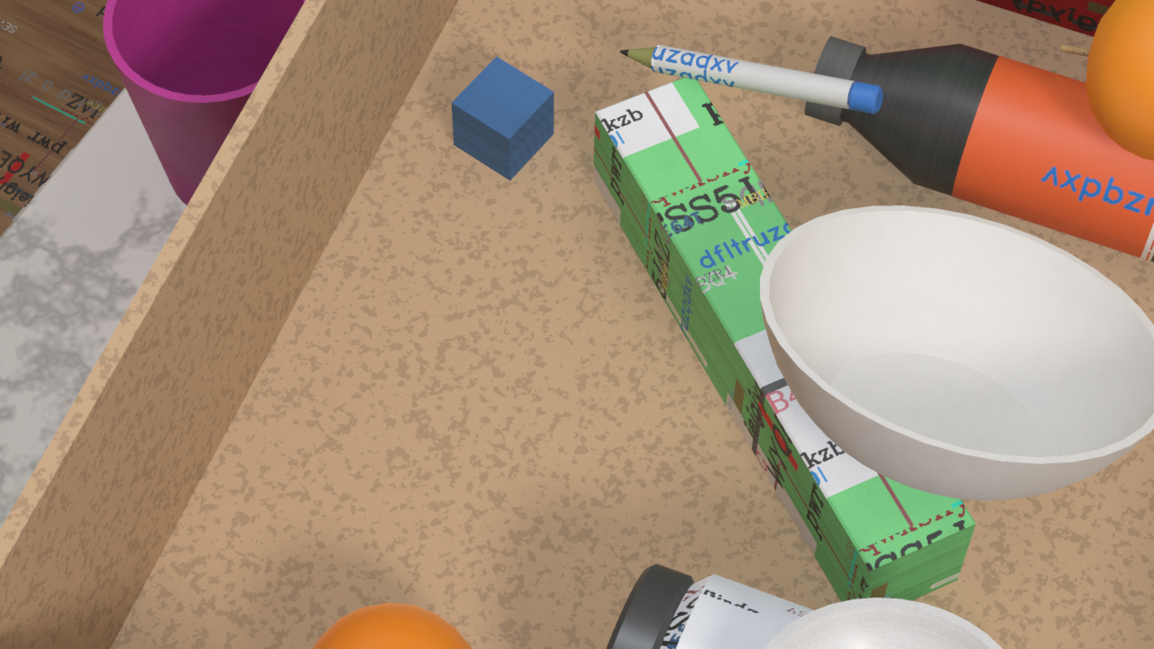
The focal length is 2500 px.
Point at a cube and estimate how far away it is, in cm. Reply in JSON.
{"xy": [503, 118], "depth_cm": 89.6}
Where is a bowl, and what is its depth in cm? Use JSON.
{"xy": [957, 351], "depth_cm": 83.1}
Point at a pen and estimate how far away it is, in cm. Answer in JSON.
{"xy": [760, 77], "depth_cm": 86.6}
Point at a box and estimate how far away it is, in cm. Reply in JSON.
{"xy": [715, 303], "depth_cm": 83.7}
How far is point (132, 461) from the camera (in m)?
0.778
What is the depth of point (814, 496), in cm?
81.1
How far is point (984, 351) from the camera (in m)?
0.830
